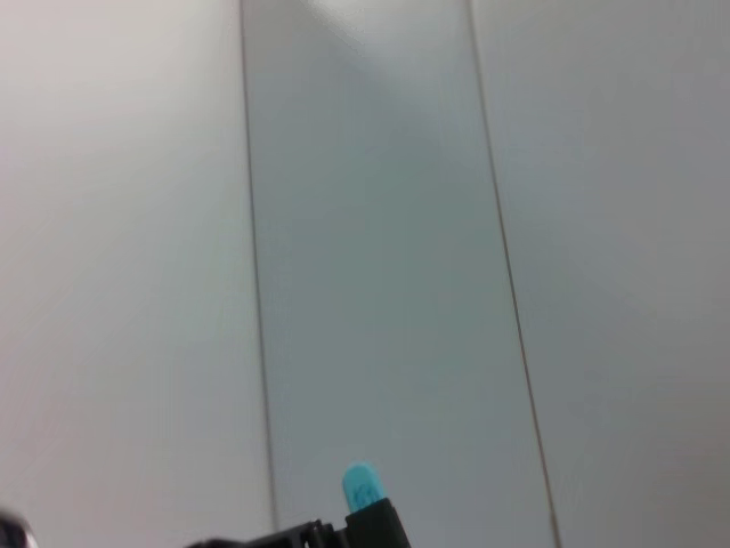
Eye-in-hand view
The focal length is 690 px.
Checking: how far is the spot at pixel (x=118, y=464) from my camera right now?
It's 78.3 cm away.
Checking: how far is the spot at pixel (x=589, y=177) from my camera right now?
It's 58.1 cm away.
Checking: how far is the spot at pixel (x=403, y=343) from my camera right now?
It's 71.9 cm away.
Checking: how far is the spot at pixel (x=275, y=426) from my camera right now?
It's 87.5 cm away.
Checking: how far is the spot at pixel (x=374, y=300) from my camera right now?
It's 75.8 cm away.
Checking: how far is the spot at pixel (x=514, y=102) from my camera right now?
It's 64.5 cm away.
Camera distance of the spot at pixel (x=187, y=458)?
Roughly 82.6 cm.
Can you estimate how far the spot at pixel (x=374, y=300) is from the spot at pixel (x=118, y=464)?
Best guess: 34.3 cm.
